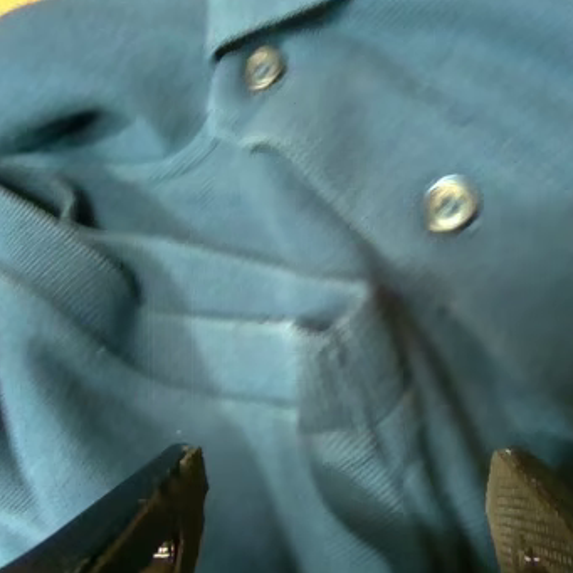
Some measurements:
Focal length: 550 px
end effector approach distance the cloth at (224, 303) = 59 mm
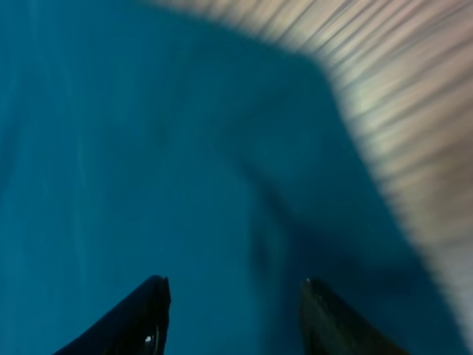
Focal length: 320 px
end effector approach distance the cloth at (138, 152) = 99 mm
